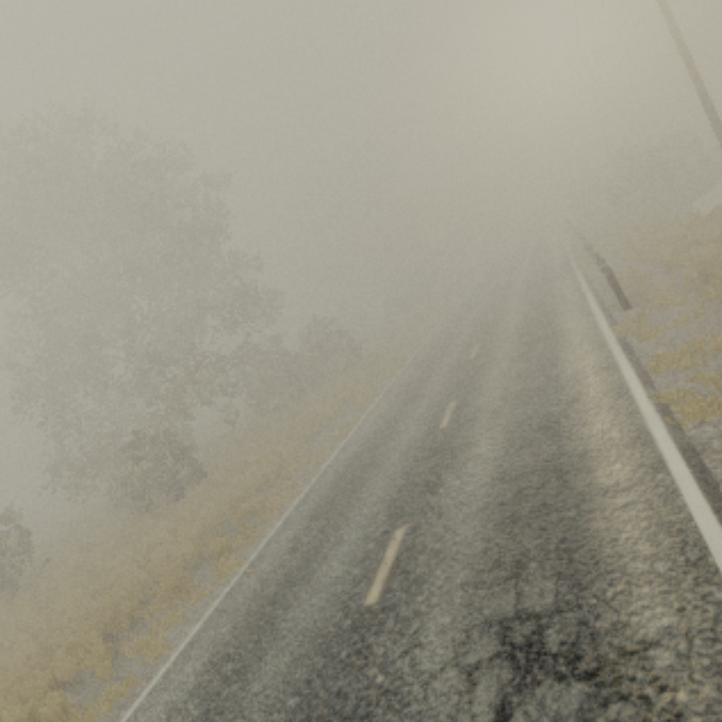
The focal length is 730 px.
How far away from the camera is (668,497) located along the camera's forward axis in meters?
8.32

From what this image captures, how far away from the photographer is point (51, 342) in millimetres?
32135

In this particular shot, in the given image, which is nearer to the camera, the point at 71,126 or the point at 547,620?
the point at 547,620

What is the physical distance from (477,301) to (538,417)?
90.3 ft

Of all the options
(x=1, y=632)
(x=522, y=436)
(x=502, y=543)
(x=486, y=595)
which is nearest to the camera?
(x=486, y=595)

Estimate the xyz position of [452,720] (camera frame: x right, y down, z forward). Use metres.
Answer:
(0.68, 2.87, 5.97)

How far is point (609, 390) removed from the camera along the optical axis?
13.1 metres

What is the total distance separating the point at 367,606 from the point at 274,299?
94.4 ft

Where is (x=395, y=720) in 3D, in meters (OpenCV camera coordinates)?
(0.25, 3.06, 6.29)

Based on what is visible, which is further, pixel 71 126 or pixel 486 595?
pixel 71 126

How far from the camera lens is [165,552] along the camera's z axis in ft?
55.2

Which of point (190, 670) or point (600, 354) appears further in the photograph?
point (600, 354)

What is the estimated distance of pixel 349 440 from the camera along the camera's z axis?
2039 cm

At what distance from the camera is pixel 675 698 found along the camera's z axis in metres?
5.31

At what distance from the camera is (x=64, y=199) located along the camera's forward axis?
1220 inches

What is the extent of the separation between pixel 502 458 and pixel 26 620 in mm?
13884

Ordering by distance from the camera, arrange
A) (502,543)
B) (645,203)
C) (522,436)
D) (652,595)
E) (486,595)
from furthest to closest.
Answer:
(645,203)
(522,436)
(502,543)
(486,595)
(652,595)

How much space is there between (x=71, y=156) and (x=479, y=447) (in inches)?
1109

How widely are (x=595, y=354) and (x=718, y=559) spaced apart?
9.66 m

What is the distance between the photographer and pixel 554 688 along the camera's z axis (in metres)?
5.88
